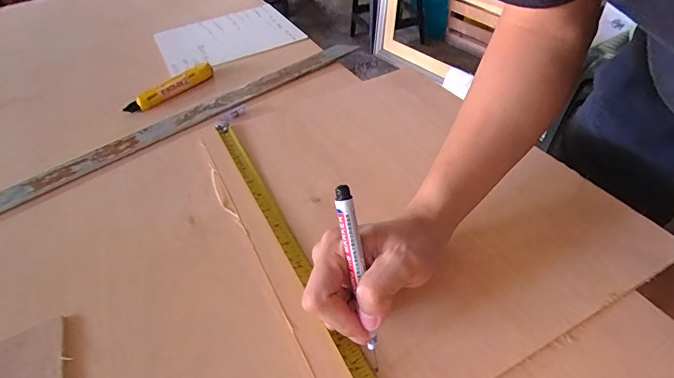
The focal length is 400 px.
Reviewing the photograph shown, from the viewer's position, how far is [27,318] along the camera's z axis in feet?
1.114

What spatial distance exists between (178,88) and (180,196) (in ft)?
0.796

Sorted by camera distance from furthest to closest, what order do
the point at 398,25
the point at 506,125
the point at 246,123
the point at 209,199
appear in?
the point at 398,25
the point at 246,123
the point at 209,199
the point at 506,125

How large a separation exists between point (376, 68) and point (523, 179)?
6.178 ft

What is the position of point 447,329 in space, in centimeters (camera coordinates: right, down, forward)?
(8.1, 10.4, 29.4)

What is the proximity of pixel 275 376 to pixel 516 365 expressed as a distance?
0.168 metres

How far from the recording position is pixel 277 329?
0.311 m

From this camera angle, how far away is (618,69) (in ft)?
1.472

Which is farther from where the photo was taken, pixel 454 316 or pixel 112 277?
pixel 112 277

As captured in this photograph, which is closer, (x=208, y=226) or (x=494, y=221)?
(x=494, y=221)

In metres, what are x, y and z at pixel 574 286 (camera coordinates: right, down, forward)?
(0.186, 0.077, 0.312)

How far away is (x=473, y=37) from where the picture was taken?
2253 mm

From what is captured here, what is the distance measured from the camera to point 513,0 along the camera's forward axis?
32.1 cm

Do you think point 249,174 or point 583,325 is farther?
point 249,174

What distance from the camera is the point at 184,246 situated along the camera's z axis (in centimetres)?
38.4

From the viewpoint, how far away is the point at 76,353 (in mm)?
313

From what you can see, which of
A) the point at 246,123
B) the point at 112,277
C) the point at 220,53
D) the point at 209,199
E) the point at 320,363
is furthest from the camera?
the point at 220,53

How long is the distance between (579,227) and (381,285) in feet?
0.735

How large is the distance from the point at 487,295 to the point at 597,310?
0.261ft

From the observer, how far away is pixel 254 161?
463 mm

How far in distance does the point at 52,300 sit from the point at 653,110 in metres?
0.619

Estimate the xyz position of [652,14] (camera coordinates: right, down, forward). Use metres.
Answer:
(0.187, -0.103, 0.235)

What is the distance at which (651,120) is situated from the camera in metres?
0.429
